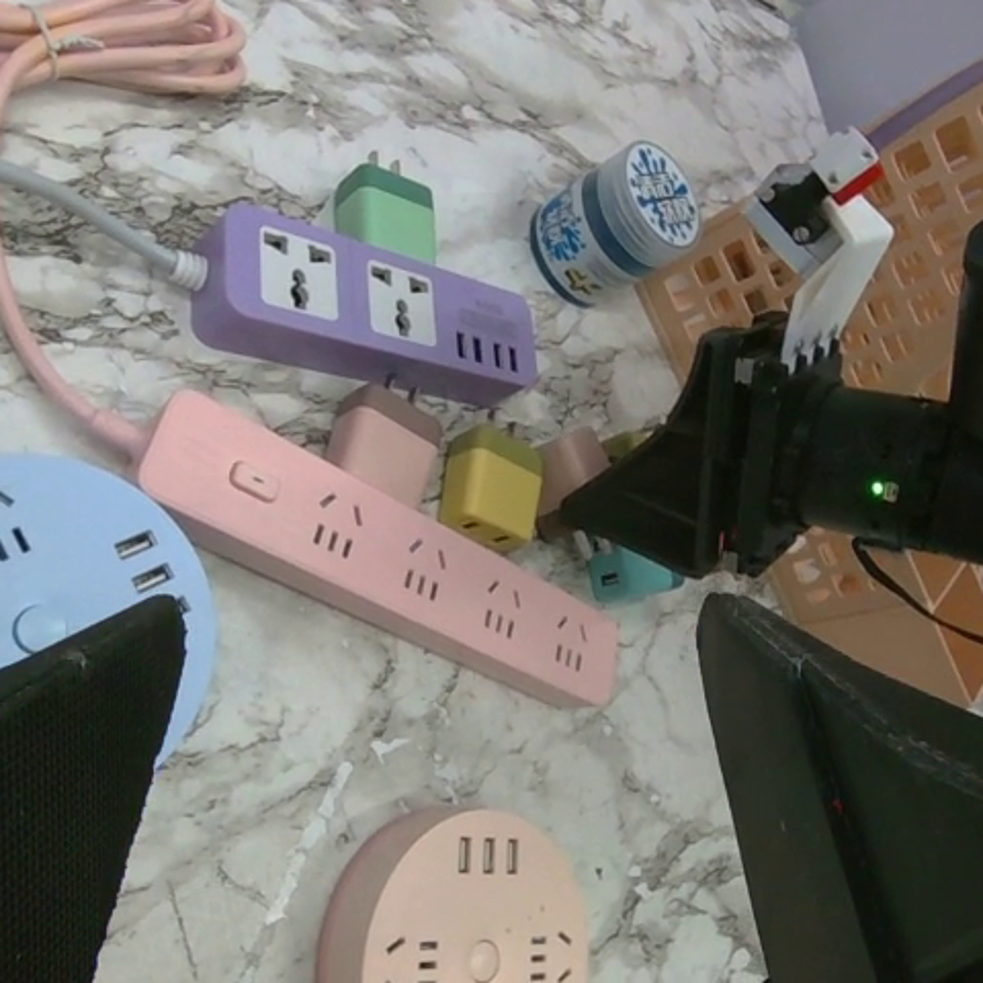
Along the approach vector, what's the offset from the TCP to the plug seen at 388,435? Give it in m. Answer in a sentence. Along where the gripper points, the separation between its tips and the plug seen at 388,435 is 0.172 meters.
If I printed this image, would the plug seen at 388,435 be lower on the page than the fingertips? No.
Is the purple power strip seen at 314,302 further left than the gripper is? Yes
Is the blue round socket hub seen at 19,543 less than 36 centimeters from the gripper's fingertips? Yes
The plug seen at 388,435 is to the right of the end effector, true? No
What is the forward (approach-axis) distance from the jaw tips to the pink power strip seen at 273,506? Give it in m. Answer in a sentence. The approach-axis offset between the TCP and the pink power strip seen at 273,506 is 0.122 meters.
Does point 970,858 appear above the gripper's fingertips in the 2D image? No.
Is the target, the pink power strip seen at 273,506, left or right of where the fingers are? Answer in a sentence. Relative to the gripper, the pink power strip seen at 273,506 is on the left.
